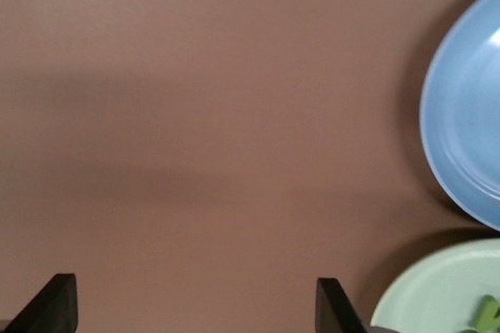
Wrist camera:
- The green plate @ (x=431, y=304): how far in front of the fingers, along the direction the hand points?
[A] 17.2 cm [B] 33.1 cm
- A
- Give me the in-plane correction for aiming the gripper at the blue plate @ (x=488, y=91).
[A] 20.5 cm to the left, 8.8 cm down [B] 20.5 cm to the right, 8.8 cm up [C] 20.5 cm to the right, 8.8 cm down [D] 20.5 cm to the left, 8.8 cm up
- B
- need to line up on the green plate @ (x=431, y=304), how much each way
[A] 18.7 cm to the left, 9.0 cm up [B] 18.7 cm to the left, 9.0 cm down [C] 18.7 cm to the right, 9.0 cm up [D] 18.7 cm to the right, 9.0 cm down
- D
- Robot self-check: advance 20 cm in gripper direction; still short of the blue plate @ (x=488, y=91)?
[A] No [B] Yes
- A
